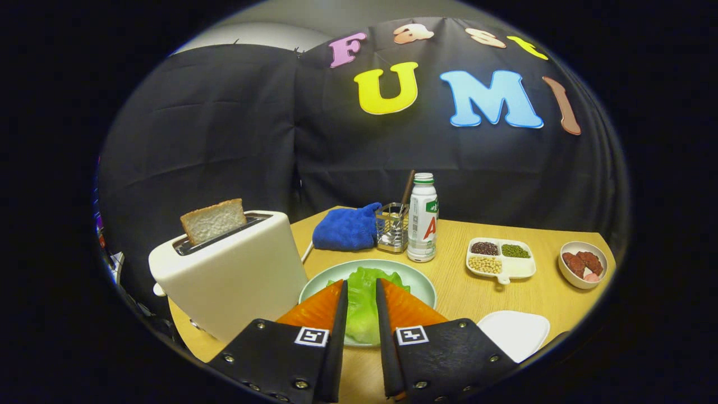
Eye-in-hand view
**Question:** Need the farther of the wooden table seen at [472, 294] and the blue cloth from the camera.
**Answer:** Seen from the camera, of the wooden table and the blue cloth the further one is the blue cloth.

**Question:** How far does the pale green plate seen at [421, 280] sit from the blue cloth seen at [346, 229]?
**Answer:** The real-world distance between the blue cloth and the pale green plate is approximately 244mm.

**Question:** The cream toaster — depth?
**Answer:** The camera is separated from the cream toaster by 152mm.

**Question:** Which of the pale green plate and the white bottle is at the greater distance from the camera?
**Answer:** Given the pale green plate and the white bottle, the farther one from the lens is the white bottle.

